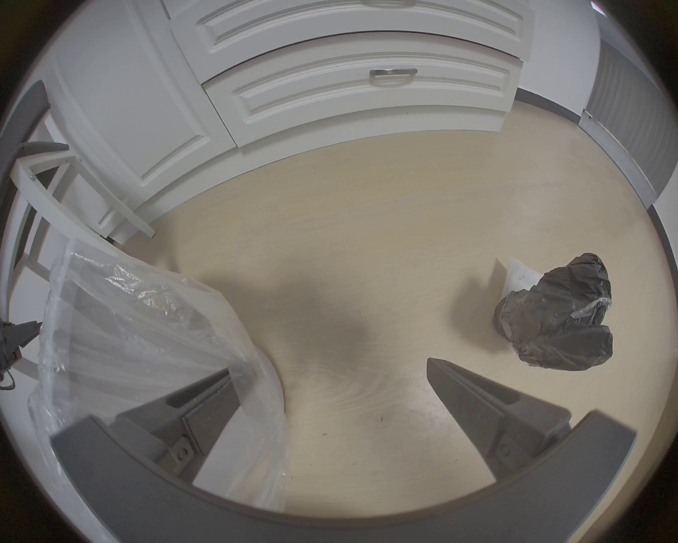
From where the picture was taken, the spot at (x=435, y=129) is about 0.408 meters away.
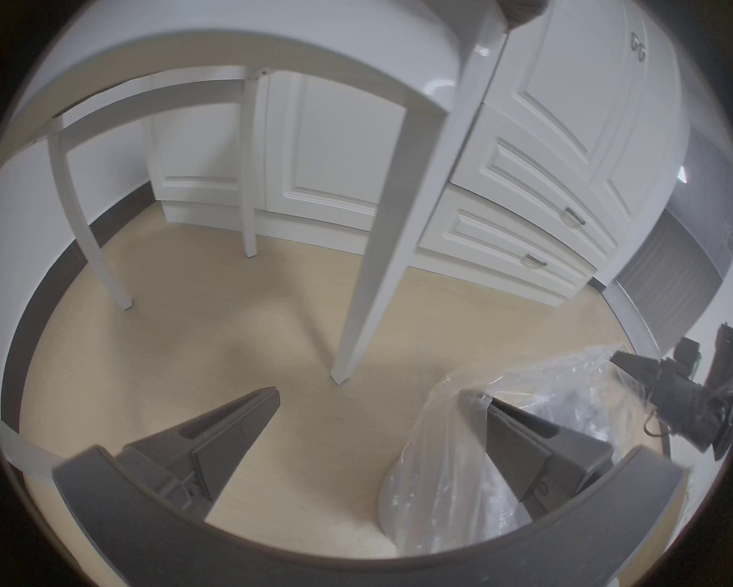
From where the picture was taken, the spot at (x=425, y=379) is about 0.356 meters away.
